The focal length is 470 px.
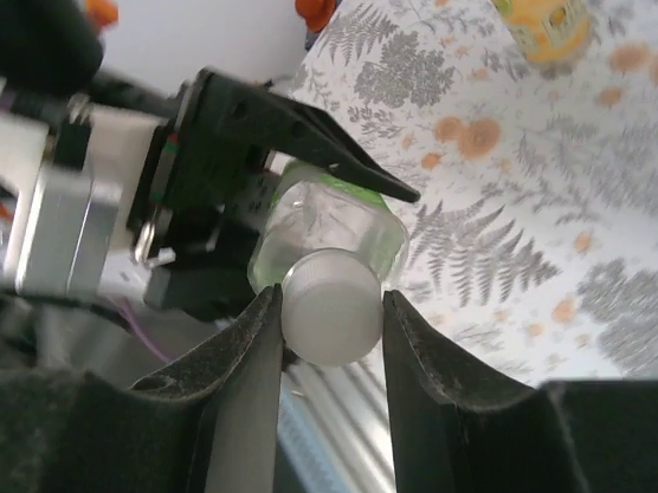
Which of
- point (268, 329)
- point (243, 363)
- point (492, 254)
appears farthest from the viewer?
point (492, 254)

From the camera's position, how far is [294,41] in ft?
2.53

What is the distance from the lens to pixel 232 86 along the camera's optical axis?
17.6 cm

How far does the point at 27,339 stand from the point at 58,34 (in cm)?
118.9

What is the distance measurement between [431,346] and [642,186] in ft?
1.15

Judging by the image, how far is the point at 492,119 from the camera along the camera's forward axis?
462mm

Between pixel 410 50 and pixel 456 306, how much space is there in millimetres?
333

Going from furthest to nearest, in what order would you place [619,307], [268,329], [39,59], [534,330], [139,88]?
1. [534,330]
2. [619,307]
3. [139,88]
4. [39,59]
5. [268,329]

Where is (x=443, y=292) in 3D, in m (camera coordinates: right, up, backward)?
(0.110, -0.044, -0.444)

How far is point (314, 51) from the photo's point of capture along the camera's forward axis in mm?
711

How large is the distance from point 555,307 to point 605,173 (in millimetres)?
120

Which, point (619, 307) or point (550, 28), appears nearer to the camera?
point (619, 307)

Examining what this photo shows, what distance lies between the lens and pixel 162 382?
73 mm

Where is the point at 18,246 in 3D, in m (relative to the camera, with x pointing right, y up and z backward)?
(-0.096, 0.000, -0.145)

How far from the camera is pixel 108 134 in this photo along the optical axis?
17.1cm

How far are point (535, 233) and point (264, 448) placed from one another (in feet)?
1.18

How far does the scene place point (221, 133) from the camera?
183 mm

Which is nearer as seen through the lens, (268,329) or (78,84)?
(268,329)

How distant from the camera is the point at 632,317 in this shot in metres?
0.34

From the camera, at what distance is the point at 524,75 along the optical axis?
453 millimetres

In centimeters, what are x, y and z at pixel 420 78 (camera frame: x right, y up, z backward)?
(10.9, 20.0, -54.5)

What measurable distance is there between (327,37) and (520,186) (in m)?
0.42
